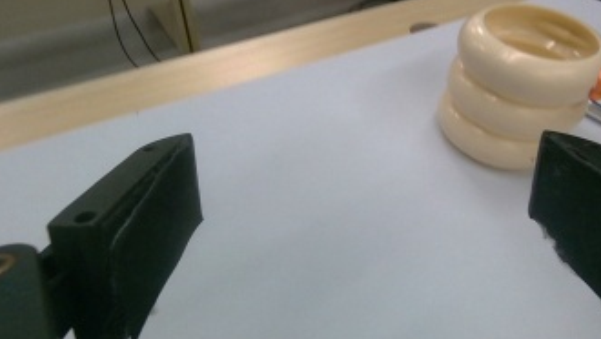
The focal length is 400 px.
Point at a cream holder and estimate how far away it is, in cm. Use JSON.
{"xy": [534, 59], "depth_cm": 24.6}
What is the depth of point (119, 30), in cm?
139.8
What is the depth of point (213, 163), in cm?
29.9
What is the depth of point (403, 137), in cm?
32.9
